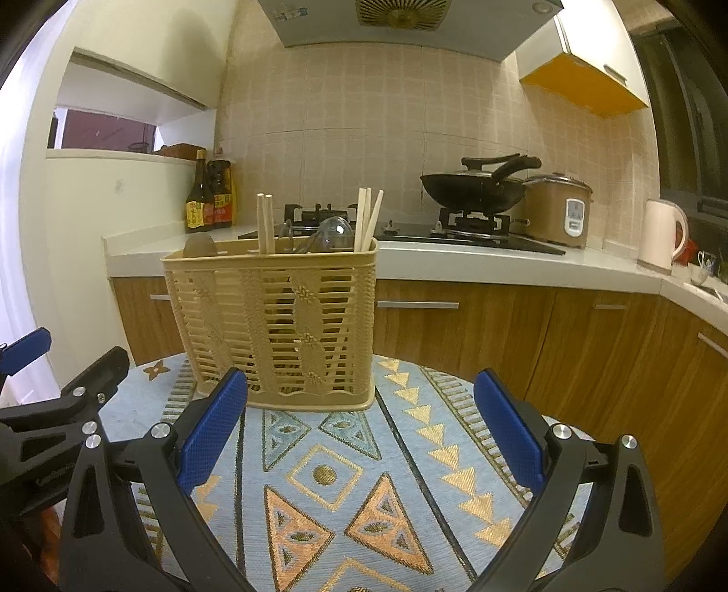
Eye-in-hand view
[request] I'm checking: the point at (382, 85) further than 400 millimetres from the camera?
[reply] Yes.
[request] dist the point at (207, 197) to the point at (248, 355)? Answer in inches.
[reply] ~30.1 inches.
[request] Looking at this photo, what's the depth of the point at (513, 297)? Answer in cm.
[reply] ~48.1 centimetres.
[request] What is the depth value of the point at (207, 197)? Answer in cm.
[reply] ~76.1 centimetres.
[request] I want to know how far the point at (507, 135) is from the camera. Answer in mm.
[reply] ~876 millimetres.
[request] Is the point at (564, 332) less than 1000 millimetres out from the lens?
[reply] Yes.
